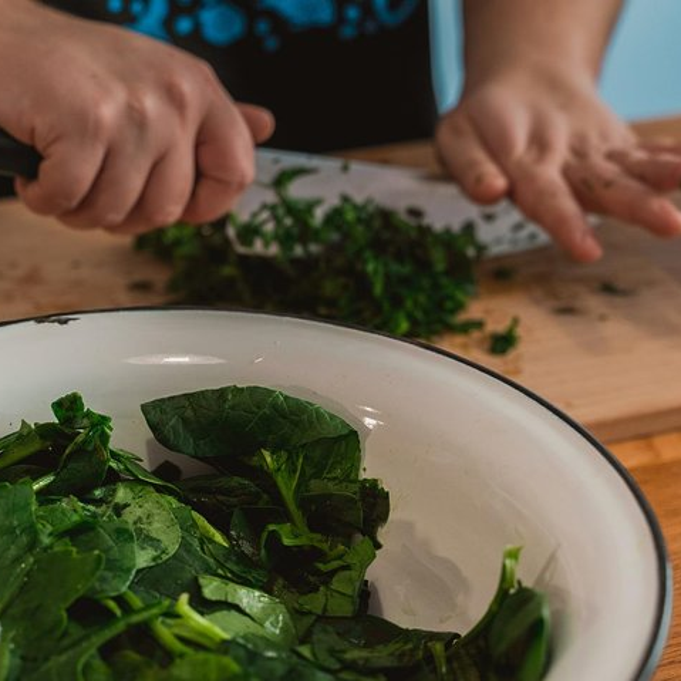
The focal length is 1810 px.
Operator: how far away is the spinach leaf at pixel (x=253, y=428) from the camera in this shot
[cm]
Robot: 61.3
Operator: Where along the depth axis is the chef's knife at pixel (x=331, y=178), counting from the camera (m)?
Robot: 0.865
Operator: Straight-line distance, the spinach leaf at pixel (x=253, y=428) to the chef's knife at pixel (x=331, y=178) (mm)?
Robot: 275
